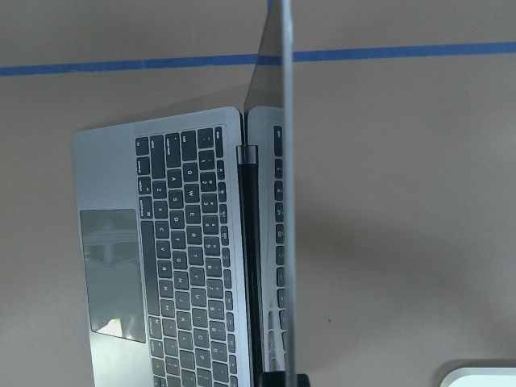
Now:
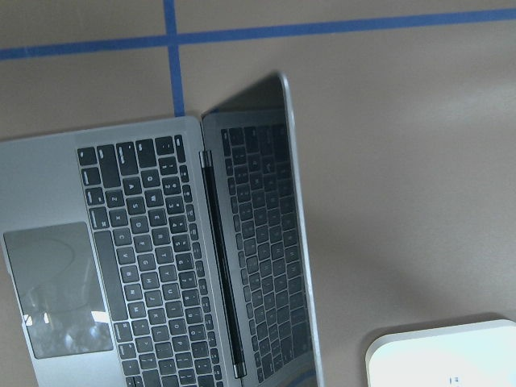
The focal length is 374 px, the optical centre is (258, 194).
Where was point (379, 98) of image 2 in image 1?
[454, 113]
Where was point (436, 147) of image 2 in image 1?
out of view
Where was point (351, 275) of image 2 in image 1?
[411, 295]
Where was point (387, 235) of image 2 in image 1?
[453, 257]
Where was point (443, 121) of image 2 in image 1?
out of view
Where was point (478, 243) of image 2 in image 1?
out of view
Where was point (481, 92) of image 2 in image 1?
out of view
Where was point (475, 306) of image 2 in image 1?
out of view
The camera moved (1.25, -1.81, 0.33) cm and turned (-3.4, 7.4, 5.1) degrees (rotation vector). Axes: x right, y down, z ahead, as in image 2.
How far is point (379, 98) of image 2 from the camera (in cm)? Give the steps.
In image 1: (454, 113)
Lens distortion: small
With the camera's turn undone = (454, 113) rotated by (3.4, -7.4, -5.1) degrees = (390, 80)
Shift in y = 80 − 98 = -18 px
Pixels from centre = 80 − 194 = -114 px
Depth = (focal length × move down − pixels from centre × move ahead) / shift = (374 × (-1.81) − (-114) × 0.33) / (-18) = (-676.94 − (-37.62)) / (-18) = -639.32 / (-18) = 35.5 cm
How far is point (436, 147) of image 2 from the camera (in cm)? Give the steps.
In image 1: out of view, so can't triangulate
Depth by eye ≈ 36.1 cm
